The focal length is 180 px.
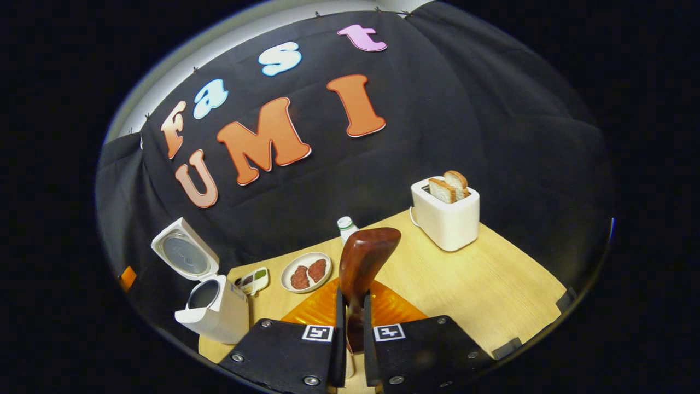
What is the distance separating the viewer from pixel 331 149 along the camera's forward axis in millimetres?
657

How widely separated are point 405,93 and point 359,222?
68.9 cm

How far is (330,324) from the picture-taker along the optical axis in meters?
0.072

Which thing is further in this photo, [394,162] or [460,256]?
[394,162]

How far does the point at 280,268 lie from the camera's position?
0.633m

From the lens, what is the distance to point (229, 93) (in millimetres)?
490

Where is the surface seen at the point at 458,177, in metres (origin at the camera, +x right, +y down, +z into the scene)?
(0.266, -0.065, 0.376)

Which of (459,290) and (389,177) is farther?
(389,177)

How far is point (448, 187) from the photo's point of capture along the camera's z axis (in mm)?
374

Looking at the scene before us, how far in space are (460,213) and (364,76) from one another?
0.662 metres

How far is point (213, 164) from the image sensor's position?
1.970ft

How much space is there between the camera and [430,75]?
52.8 centimetres

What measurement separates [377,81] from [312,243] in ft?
2.916

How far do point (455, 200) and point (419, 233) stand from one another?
224 millimetres

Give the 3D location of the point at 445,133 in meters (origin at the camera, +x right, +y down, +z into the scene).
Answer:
(0.414, -0.333, 0.644)

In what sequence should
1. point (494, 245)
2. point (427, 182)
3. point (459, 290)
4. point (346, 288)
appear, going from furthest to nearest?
point (427, 182), point (494, 245), point (459, 290), point (346, 288)

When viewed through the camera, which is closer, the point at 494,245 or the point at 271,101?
the point at 494,245

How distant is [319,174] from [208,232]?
2.439 ft

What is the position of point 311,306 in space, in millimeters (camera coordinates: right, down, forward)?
(-26, 78, 90)

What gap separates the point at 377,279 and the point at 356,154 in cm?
52.1

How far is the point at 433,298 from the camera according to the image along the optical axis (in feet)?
0.990

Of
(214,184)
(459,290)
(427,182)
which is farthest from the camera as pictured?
(214,184)

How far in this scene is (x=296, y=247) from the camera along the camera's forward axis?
0.823 meters
